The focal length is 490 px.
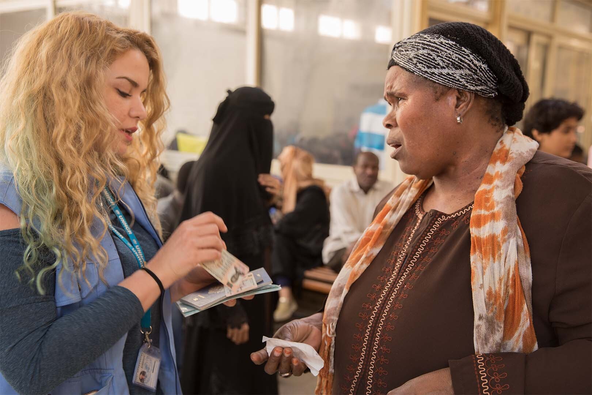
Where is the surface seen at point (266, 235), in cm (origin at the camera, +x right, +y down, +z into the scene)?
(-18, 23, 297)

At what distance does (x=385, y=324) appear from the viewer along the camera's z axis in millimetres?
1376

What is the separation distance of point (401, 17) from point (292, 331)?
159 inches

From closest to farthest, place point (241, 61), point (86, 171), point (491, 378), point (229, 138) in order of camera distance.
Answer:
point (491, 378), point (86, 171), point (229, 138), point (241, 61)

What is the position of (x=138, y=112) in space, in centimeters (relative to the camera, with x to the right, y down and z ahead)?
(-52, -28, 161)

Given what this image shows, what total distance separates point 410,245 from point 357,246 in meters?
0.22

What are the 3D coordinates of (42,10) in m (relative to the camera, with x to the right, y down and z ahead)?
(-4.34, -3.20, 8.34)

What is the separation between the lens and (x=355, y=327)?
147 centimetres

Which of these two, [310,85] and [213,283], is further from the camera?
[310,85]

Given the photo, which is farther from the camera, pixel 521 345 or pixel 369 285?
pixel 369 285

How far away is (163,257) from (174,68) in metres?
6.42

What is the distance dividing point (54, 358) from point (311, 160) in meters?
4.37

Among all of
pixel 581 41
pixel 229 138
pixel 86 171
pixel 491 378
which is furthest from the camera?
pixel 581 41

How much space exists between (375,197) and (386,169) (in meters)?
0.44

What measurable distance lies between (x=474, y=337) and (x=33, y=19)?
9.13 m

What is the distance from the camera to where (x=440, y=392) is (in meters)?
1.21

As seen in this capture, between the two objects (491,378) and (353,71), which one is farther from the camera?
(353,71)

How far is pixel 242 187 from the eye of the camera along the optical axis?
2820mm

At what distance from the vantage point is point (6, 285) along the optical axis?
1.19 meters

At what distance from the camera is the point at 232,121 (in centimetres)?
293

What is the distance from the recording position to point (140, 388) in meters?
1.51

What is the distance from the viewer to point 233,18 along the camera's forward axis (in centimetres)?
657

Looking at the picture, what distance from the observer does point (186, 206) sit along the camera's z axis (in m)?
2.84
